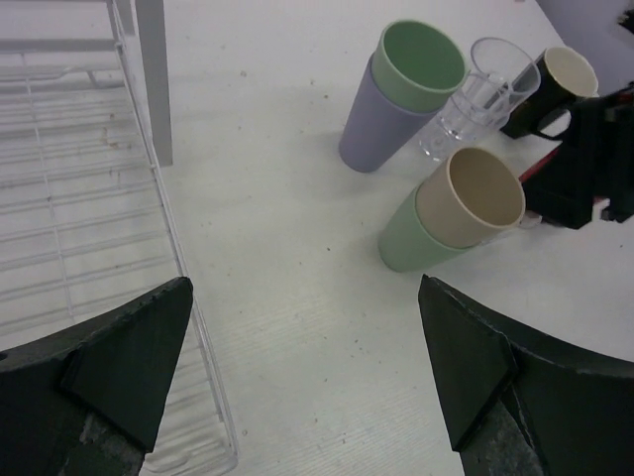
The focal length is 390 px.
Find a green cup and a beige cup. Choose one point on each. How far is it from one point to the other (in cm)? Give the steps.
Green cup: at (419, 66), depth ≈ 39.3 cm
Beige cup: at (472, 198), depth ≈ 36.7 cm
Offset in the image plane ≈ 14.4 cm
Depth offset = 39.3 - 36.7 = 2.6 cm
Straight-line distance = √(offset in the image plane² + depth offset²) = √(14.4² + 2.6²) = 14.6 cm
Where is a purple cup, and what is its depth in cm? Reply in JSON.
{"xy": [379, 126], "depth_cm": 38.4}
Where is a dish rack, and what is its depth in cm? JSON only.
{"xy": [89, 240], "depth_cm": 35.4}
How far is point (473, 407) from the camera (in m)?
0.10
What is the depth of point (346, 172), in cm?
46.5
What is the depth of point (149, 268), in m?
0.36
